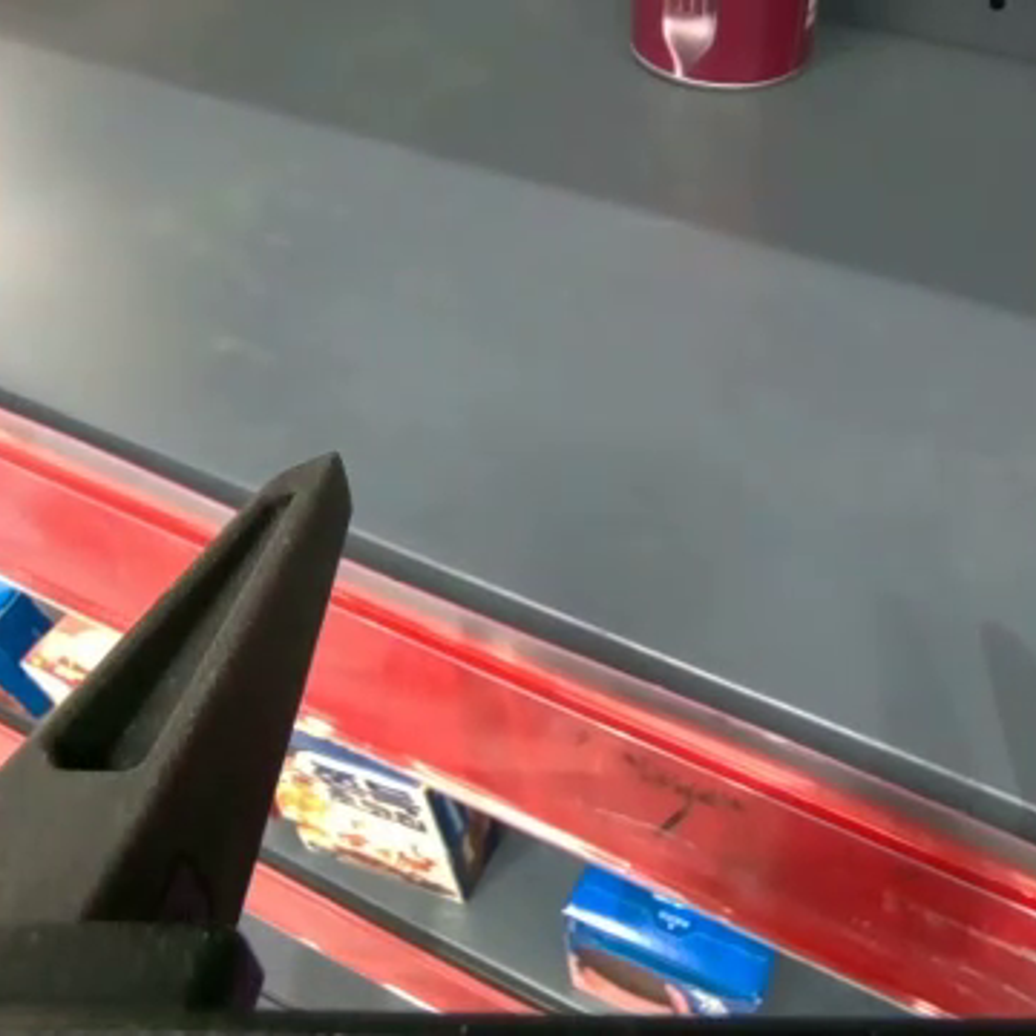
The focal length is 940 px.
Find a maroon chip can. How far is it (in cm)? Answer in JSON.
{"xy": [741, 56], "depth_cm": 32.7}
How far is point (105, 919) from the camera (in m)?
0.065
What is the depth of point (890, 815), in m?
0.156
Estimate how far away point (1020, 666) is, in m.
0.171
